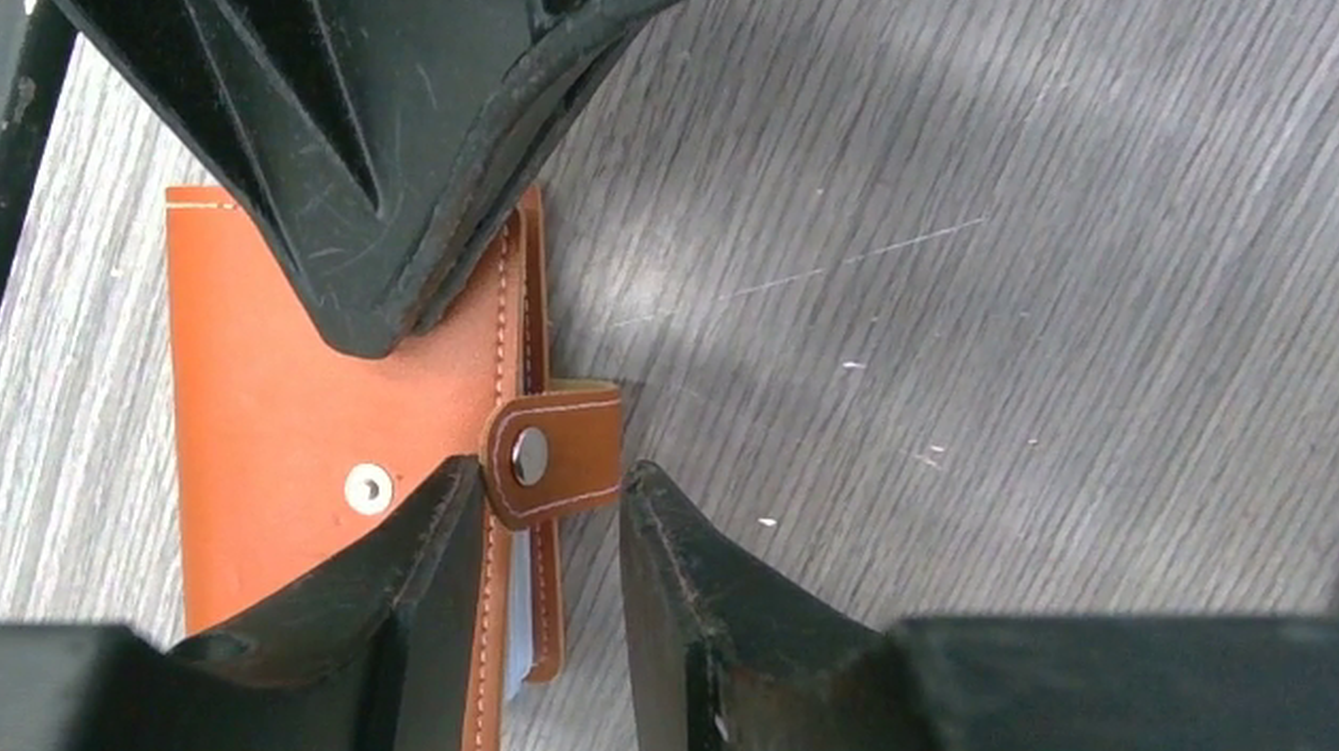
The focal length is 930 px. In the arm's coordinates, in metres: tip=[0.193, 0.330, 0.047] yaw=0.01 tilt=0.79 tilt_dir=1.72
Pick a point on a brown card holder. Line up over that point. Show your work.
Brown card holder: pixel (313, 430)
Going straight down, the gripper lands at: (545, 479)
Error right in the image ≈ -0.041 m
Error up in the image ≈ 0.006 m
Image right, in the arm's axes = (cos(yaw), sin(yaw)) = (cos(0.01), sin(0.01)) = (1.000, 0.010)
Image up, in the arm's axes = (-sin(yaw), cos(yaw)) = (-0.010, 1.000)
Move = error right × image right + error up × image up = -0.041 × (1.000, 0.010) + 0.006 × (-0.010, 1.000) = (-0.041, 0.006) m
Goal = tip + move = (0.193, 0.330) + (-0.041, 0.006) = (0.152, 0.336) m
Length of the move = √((-0.041)² + 0.006²) = 0.041 m
Lined up before moving (within 0.02 m)? 0.041 ≥ 0.02, so no
